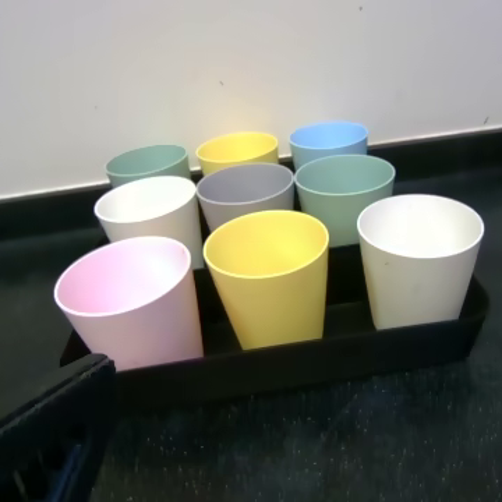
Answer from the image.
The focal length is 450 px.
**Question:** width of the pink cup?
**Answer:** Maybe 6.8 centimetres.

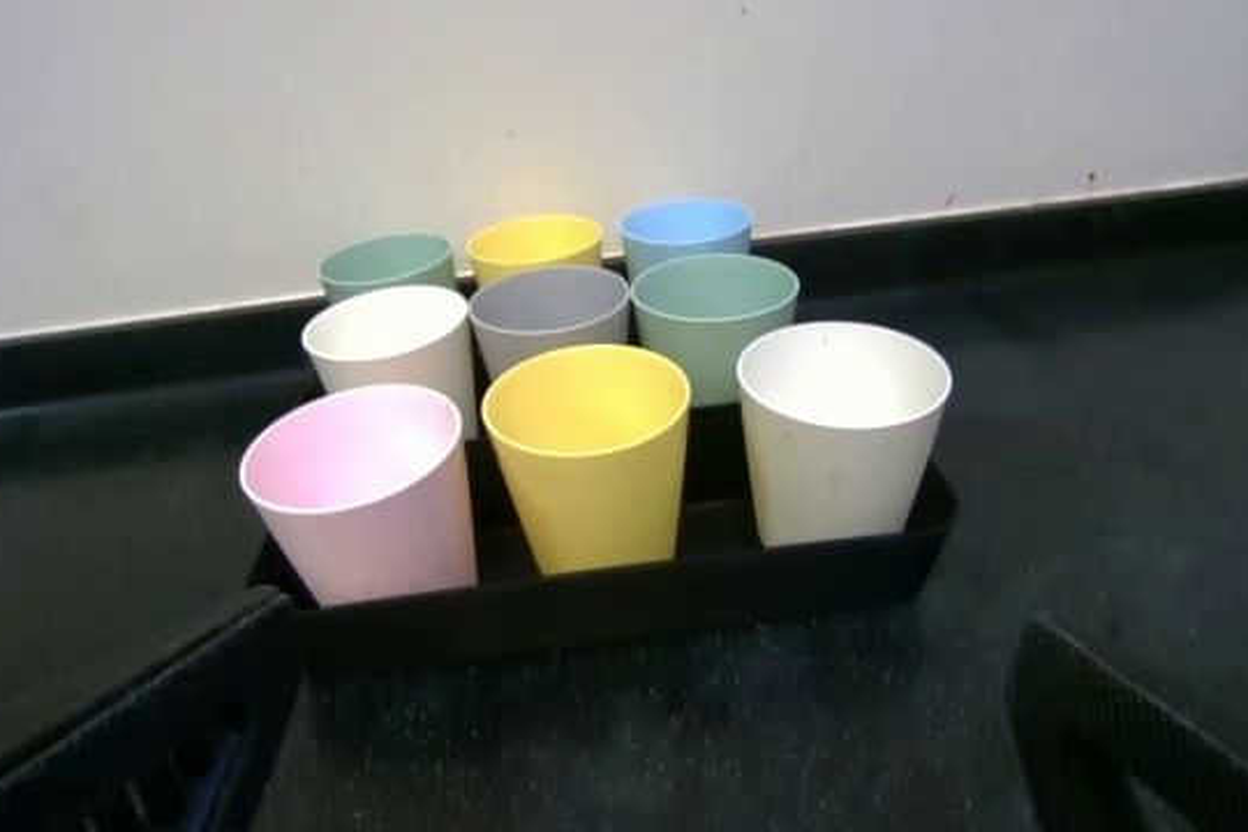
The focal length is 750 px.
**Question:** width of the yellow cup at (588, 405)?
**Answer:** Maybe 6.5 centimetres.

